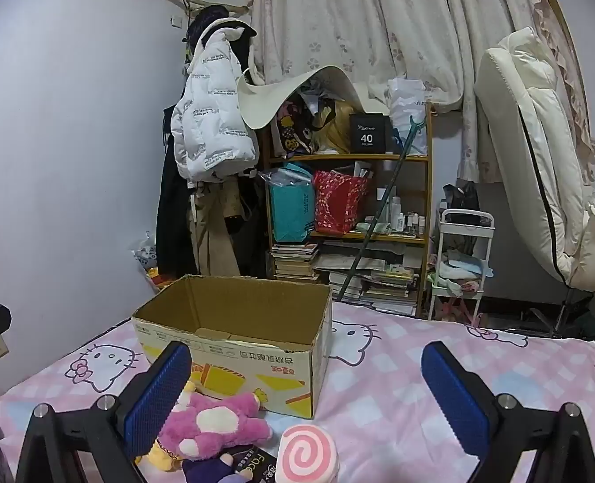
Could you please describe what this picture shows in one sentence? An open cardboard box and some soft toys sit on a pink patterned bed between two black and blue gripper fingers, with a cluttered shelf, hanging coats and curtains behind.
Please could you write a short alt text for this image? A bedroom seen from a robot gripper's view, with an open box and toys on the bed.
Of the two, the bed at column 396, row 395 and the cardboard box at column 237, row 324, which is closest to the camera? The closer one is the bed.
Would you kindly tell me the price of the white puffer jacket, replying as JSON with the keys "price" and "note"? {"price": null, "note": "The price cannot be determined from the photo."}
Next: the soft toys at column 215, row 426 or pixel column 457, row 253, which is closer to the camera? The soft toys at column 215, row 426, by the look of it.
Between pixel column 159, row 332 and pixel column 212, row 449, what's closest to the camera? pixel column 212, row 449
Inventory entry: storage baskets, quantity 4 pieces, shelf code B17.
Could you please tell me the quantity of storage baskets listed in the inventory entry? The listed quantity is 4 pieces.
